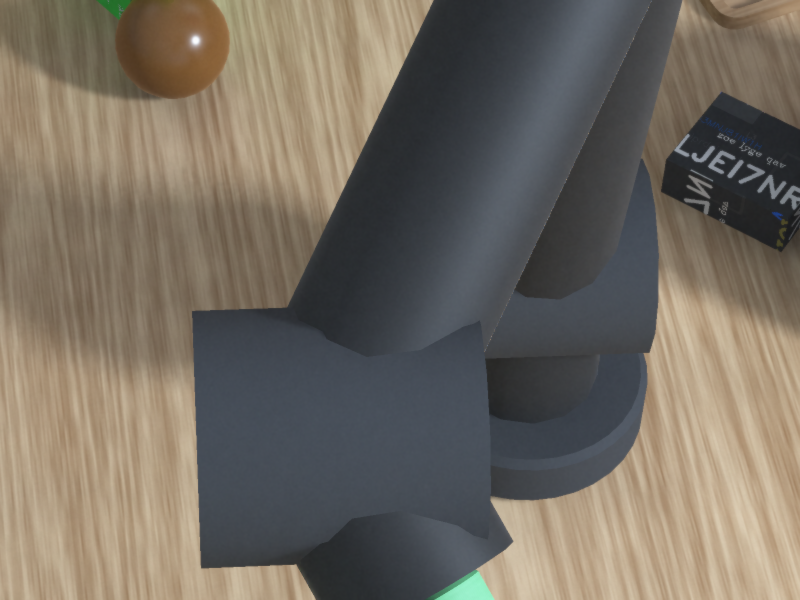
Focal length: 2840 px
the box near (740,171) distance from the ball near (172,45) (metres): 0.33
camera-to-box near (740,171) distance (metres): 1.61
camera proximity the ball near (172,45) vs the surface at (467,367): surface at (467,367)
